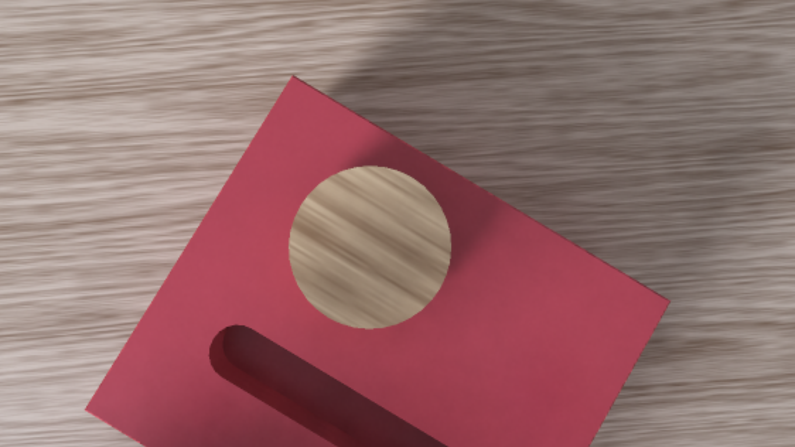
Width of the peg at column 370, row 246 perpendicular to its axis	1.5 inches
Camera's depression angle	90 deg
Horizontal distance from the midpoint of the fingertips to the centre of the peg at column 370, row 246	1.7 inches
